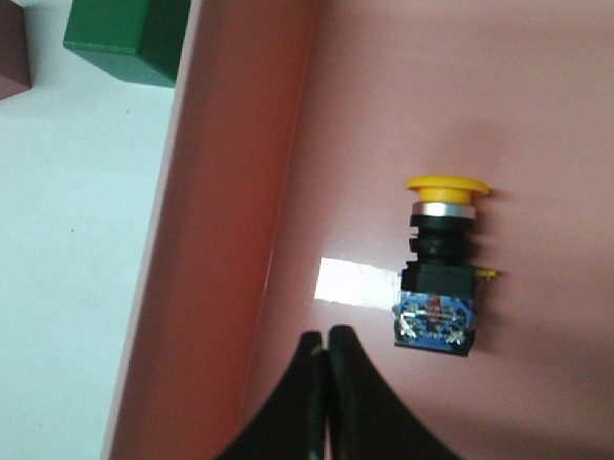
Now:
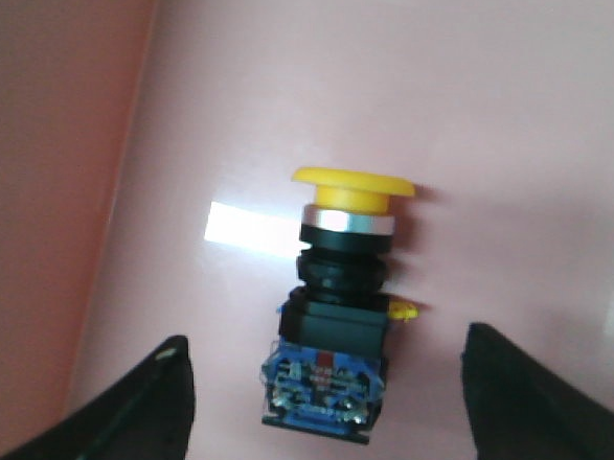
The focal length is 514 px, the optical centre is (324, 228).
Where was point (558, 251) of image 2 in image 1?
[594, 227]
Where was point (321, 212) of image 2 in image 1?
[426, 205]
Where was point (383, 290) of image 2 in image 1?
[470, 262]
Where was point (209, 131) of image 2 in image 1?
[342, 163]
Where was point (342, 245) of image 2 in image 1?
[442, 224]
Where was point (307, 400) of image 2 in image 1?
[423, 329]
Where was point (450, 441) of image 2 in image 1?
[527, 367]
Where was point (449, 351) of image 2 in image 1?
[519, 304]
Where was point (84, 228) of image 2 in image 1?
[265, 230]
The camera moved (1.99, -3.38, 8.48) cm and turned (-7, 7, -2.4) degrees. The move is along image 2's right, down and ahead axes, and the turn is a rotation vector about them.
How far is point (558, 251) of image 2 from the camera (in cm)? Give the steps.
In image 1: (594, 227)
Lens distortion: small
Without the rotation = (594, 227) rotated by (7, -7, 2.4) degrees = (521, 175)
Parallax in y = 175 - 251 = -76 px
Pixels from centre = 175 - 228 = -53 px
Depth = (focal length * move down - pixels from centre * move ahead) / parallax = (514 * (-3.38) - (-53) * 8.48) / (-76) = (-1737.32 - (-449.44)) / (-76) = -1287.88 / (-76) = 16.9 cm
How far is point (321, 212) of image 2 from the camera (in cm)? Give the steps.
In image 1: (426, 205)
Lens distortion: small
Without the rotation = (426, 205) rotated by (7, -7, 2.4) degrees = (365, 145)
Parallax in y = 145 - 212 = -67 px
Pixels from centre = 145 - 228 = -83 px
Depth = (focal length * move down - pixels from centre * move ahead) / parallax = (514 * (-3.38) - (-83) * 8.48) / (-67) = (-1737.32 - (-703.84)) / (-67) = -1033.48 / (-67) = 15.4 cm
